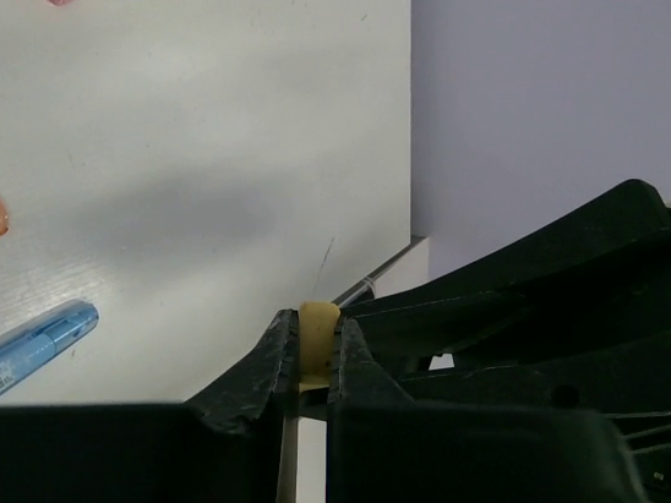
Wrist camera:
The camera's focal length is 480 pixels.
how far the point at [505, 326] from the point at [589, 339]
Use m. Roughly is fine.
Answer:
0.03 meters or so.
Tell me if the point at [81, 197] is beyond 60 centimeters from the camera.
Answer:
no
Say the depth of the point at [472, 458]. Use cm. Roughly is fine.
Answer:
That's 3 centimeters.
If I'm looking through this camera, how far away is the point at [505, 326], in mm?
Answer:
180 millimeters.
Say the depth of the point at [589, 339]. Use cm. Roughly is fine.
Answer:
The camera is 16 centimeters from the point at [589, 339].
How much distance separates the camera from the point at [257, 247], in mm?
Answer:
The depth is 492 millimeters.
